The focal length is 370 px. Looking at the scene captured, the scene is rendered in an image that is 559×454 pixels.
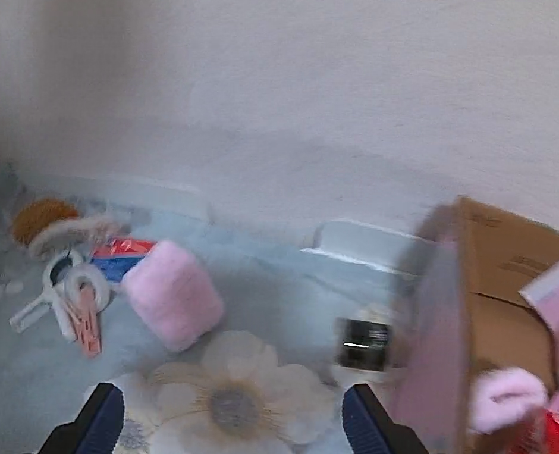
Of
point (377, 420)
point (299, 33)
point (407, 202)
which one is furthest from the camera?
point (407, 202)

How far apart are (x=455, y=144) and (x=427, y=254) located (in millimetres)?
118

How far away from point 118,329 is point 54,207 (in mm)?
162

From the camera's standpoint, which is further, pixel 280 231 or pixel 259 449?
pixel 280 231

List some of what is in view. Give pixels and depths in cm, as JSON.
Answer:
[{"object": "pink fluffy block", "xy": [173, 300], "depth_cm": 26.2}, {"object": "floral cloth", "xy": [229, 405], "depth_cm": 25.4}, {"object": "black jar", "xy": [363, 343], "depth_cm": 26.5}, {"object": "pink peg", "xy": [88, 327], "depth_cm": 28.6}, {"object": "pink-patterned cardboard box", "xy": [521, 268], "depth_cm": 27.2}]

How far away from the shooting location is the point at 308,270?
0.345 m

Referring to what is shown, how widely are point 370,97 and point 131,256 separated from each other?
0.252 meters

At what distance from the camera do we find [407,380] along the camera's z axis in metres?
0.253

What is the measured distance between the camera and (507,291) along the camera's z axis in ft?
0.954

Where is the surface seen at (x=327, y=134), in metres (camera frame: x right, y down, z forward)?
(0.038, -0.072, 0.278)

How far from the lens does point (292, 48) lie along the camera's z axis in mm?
230

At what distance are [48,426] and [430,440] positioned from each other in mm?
287

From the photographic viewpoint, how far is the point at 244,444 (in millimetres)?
233

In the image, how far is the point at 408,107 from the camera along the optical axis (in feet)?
0.792

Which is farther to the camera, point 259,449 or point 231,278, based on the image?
point 231,278

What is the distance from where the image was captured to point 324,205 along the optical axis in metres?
0.331

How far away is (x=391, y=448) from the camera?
0.078 meters

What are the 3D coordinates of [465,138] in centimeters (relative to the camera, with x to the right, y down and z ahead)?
(13.6, -6.8, 23.8)
